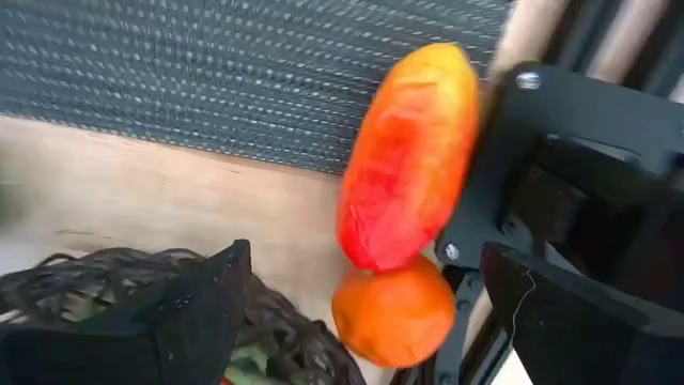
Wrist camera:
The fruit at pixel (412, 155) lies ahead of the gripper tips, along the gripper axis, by 5.7 cm.
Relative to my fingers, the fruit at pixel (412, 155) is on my right.
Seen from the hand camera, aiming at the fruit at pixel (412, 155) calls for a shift up.
